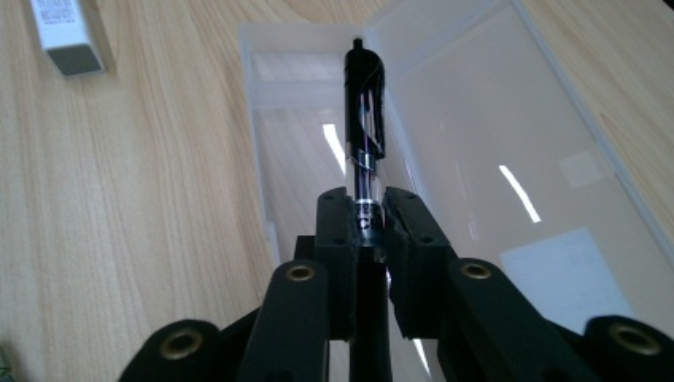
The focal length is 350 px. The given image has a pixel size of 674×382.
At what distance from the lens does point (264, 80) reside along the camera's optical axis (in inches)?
7.70

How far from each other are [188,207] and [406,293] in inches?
4.57

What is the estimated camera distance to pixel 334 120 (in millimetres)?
193

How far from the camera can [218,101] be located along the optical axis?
0.184m

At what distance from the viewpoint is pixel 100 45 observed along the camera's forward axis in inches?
7.27

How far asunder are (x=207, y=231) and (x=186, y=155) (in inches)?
1.61

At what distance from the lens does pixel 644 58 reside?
11.15 inches

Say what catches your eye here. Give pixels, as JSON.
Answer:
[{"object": "open case", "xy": [477, 150]}]

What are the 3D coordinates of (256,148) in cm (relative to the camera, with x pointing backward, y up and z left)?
(-17.6, 2.2, 4.0)

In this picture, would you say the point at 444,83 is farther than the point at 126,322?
Yes

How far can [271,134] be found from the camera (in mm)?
181

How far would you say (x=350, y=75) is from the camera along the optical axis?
0.123 metres

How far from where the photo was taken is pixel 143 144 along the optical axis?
0.165 m

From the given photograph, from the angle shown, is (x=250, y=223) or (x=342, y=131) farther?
(x=342, y=131)

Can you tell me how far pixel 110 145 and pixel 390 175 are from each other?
13.8 cm

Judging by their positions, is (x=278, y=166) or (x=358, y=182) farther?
(x=278, y=166)

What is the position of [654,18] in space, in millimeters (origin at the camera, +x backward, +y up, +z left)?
(-314, 158, -291)

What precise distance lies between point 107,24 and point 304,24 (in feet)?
0.362
